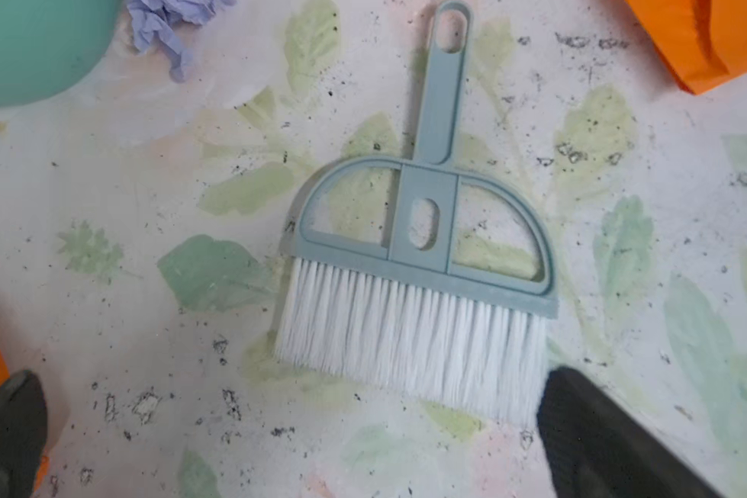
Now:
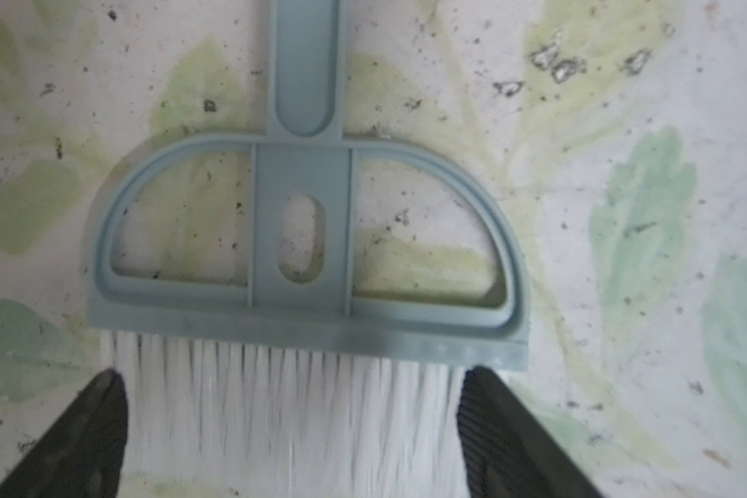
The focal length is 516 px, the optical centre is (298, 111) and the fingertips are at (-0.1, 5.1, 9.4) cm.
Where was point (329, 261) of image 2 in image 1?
[440, 240]
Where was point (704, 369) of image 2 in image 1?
[669, 346]
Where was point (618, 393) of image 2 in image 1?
[616, 356]
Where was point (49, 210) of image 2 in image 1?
[271, 191]
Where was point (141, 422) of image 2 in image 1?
[307, 328]
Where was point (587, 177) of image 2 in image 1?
[590, 216]
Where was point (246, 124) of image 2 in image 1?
[398, 157]
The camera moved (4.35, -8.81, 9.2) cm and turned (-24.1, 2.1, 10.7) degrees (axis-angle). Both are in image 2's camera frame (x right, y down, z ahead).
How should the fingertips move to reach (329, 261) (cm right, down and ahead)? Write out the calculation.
In image 1: (440, 240)
Lens distortion: small
Corrected for the turn = (440, 240) rotated by (24.1, -2.1, -10.7) degrees = (420, -6)
Shift in y = -6 - 261 = -267 px
Pixels from centre = -6 - 111 = -117 px
Depth = (focal length * move down - pixels from centre * move ahead) / shift = (516 * (-8.81) - (-117) * 9.2) / (-267) = (-4545.96 - (-1076.4)) / (-267) = -3469.56 / (-267) = 13.0 cm
Right of the camera ~ 0.8 cm
Down from the camera ~ 3.5 cm
From the fingertips = (right, down, depth) - fingertips = (0.8, 3.5, 13.0) - (-0.1, 5.1, 9.4) = (0.9, -1.6, 3.6) cm
Would closing now pinch that exact spot? no
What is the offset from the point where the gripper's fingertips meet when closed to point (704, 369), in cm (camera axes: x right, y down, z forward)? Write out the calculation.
In image 1: (669, 346)
Lens distortion: small
Corrected for the turn = (669, 346) rotated by (24.1, -2.1, -10.7) degrees = (633, 50)
Shift in y = 50 - 369 = -319 px
Pixels from centre = 50 - 111 = -61 px
Depth = (focal length * move down - pixels from centre * move ahead) / shift = (516 * (-8.81) - (-61) * 9.2) / (-319) = (-4545.96 - (-561.2)) / (-319) = -3984.76 / (-319) = 12.5 cm
Right of the camera ~ 9.9 cm
Down from the camera ~ 5.9 cm
From the fingertips = (right, down, depth) - fingertips = (9.9, 5.9, 12.5) - (-0.1, 5.1, 9.4) = (10.0, 0.8, 3.1) cm
Would closing now pinch that exact spot? no
